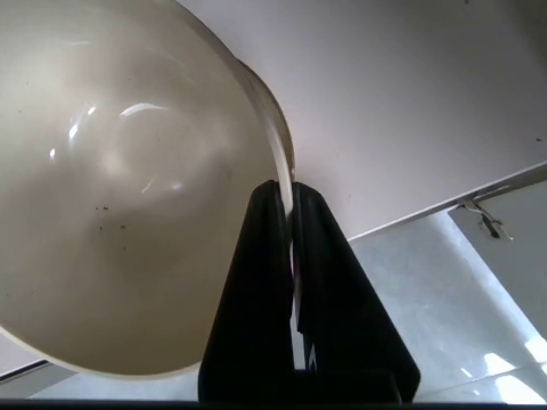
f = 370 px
At which pixel can you see a bowl, and how far away, in millimetres?
=> (89, 171), 192 millimetres
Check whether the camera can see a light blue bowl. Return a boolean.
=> false
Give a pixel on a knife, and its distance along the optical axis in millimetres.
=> not in frame
